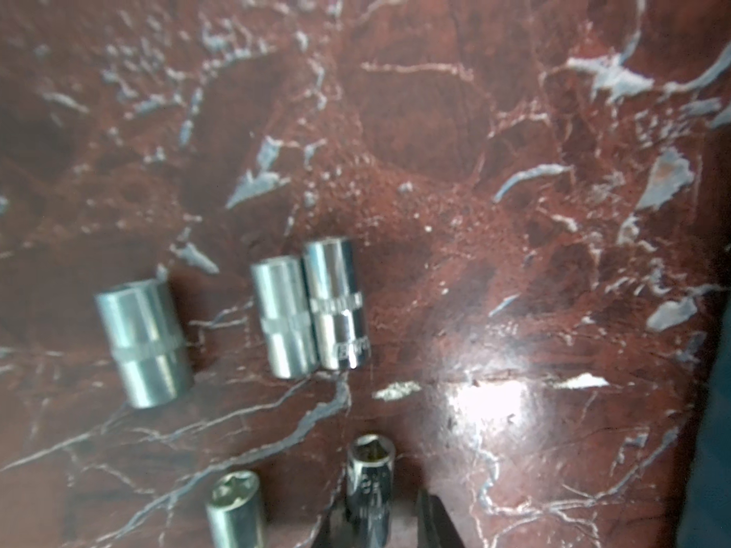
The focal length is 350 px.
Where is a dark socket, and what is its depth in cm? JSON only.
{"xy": [370, 498], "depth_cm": 8.7}
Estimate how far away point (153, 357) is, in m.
0.073
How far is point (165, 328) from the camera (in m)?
0.073
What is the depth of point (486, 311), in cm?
8.7
